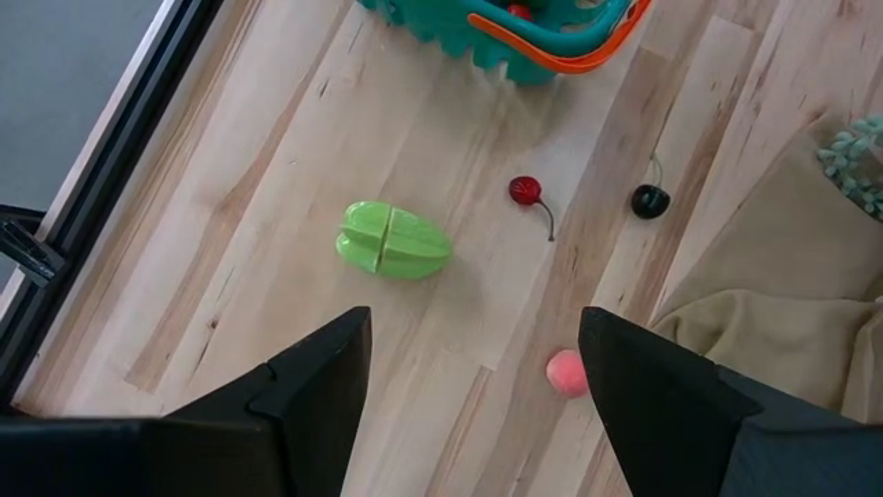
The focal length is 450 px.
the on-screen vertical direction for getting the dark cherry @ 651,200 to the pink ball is down
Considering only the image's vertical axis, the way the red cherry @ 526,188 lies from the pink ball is up.
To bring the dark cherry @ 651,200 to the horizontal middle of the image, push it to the left.
